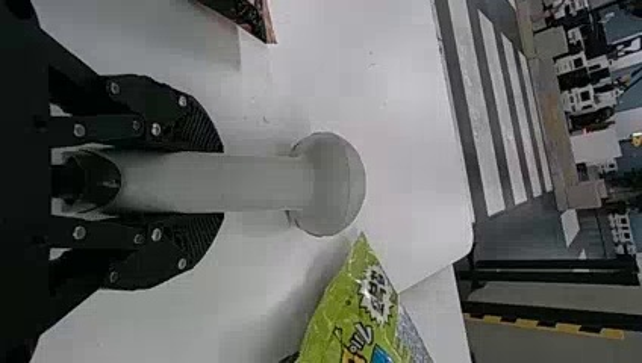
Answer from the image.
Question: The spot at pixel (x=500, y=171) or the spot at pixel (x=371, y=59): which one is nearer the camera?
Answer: spot at pixel (x=371, y=59)

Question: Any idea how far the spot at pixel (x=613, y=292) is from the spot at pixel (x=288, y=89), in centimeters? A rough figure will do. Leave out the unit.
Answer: 242

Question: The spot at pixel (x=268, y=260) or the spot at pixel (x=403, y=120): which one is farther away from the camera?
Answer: spot at pixel (x=403, y=120)

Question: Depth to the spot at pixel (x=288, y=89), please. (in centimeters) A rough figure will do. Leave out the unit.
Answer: 28

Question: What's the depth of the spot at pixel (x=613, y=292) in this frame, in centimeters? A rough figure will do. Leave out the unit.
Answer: 187

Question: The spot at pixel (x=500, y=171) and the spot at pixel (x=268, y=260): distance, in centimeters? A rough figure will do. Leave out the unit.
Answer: 356

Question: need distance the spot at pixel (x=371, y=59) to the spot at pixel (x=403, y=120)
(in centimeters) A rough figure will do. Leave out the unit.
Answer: 9

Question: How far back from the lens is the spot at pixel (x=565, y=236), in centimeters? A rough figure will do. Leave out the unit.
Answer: 543

